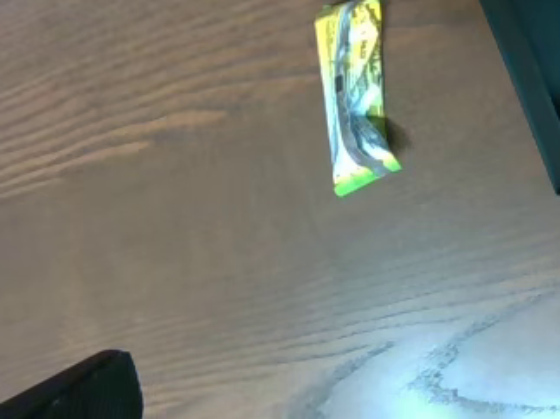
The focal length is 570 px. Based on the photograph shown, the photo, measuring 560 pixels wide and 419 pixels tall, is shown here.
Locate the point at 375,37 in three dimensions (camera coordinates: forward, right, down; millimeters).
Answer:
(336, 58, -105)

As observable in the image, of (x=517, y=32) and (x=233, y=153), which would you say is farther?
(x=233, y=153)

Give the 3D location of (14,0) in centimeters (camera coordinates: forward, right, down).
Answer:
(46.2, -19.6, -15.8)

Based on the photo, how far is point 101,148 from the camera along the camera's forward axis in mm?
439

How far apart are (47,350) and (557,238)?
375 millimetres

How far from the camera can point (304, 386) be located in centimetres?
38.9

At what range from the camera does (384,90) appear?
0.361 m

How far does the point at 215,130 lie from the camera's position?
406mm

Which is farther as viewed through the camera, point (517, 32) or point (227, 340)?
point (227, 340)

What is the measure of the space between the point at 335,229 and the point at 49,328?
9.14 inches

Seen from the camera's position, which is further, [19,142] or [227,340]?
[19,142]

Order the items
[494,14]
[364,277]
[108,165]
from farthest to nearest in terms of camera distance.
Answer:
1. [108,165]
2. [364,277]
3. [494,14]

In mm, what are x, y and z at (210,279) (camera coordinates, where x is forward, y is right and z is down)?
(411, -45, 48)

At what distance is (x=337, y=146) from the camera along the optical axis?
35.4cm

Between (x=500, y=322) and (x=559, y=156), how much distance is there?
0.117m

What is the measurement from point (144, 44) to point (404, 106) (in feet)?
0.638

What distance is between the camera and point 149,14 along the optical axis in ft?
1.383

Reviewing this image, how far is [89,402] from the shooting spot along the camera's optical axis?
0.090 metres

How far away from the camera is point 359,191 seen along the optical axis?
1.214ft

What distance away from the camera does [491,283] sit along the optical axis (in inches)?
13.43

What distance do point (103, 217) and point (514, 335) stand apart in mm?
299

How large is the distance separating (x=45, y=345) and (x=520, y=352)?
13.52 inches

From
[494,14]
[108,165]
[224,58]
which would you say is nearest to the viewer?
[494,14]
